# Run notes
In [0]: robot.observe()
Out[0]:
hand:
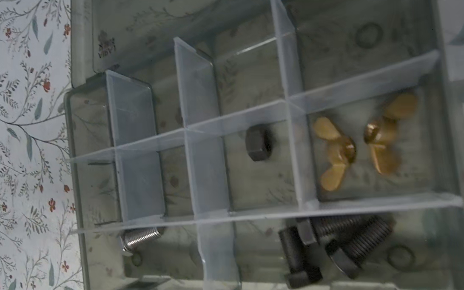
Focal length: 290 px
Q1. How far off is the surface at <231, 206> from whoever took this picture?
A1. It's 9.7 in away.

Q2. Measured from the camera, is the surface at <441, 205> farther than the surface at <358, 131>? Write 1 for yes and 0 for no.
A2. 0

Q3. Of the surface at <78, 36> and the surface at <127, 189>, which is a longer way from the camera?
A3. The surface at <78, 36>, I'd say.

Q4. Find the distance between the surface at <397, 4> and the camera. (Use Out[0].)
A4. I'd estimate 8.2 in.

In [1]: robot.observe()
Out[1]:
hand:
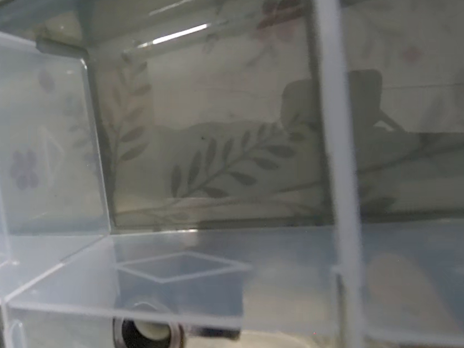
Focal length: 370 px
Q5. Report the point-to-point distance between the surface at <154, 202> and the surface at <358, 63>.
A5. Looks like 2.8 in.

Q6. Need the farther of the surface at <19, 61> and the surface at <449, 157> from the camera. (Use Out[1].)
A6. The surface at <449, 157> lies farther out.

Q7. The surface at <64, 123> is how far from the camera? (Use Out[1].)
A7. About 4.3 in.

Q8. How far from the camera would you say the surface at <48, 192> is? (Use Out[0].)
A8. It's roughly 14.5 in from the lens.

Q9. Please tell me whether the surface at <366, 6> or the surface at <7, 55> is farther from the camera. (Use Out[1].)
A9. It's the surface at <366, 6>.

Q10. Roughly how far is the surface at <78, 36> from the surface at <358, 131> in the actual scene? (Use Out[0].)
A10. The distance is about 11.4 in.

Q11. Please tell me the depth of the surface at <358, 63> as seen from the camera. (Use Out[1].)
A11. 4.5 in, roughly.

